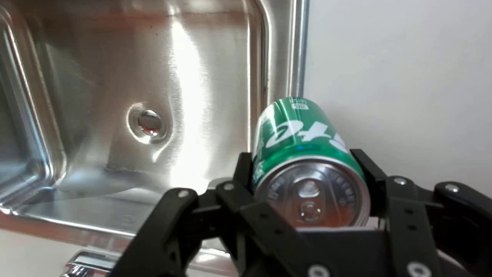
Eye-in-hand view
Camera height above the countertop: 25.3cm
